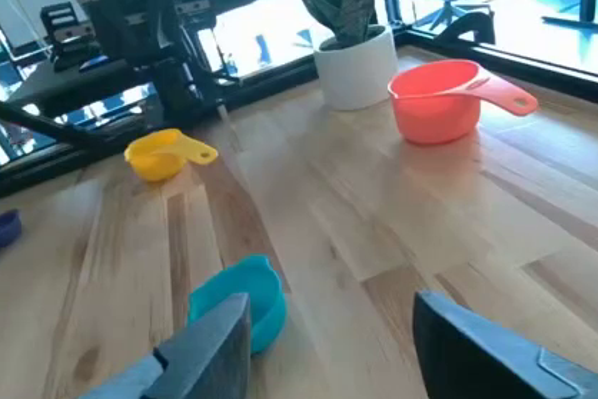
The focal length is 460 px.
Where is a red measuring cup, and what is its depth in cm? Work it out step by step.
Location: (445, 107)
Opposite edges: (396, 117), (502, 80)
Size in pixels = sqrt((502 - 396)^2 + (117 - 80)^2) = 112 px
Physical size: about 9.6 cm
Depth = focal length * physical size / size in pixels = 460 * 9.6 / 112 = 39.4 cm
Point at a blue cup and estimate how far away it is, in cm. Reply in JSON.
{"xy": [251, 278], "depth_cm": 30.3}
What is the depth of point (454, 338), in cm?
8.4
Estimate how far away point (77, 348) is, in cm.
34.4
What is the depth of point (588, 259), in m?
0.272
